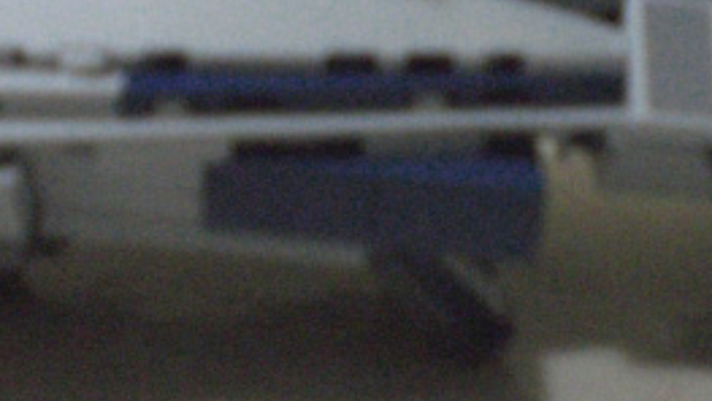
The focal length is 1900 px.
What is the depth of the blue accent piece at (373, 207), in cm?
18.3
